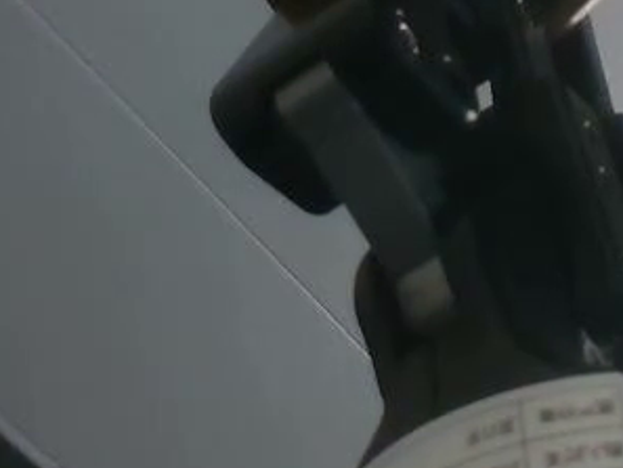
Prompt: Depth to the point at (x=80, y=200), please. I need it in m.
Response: 1.44 m

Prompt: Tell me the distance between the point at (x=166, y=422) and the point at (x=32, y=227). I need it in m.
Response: 0.30 m

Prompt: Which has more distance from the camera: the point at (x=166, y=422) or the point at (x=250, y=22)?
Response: the point at (x=166, y=422)

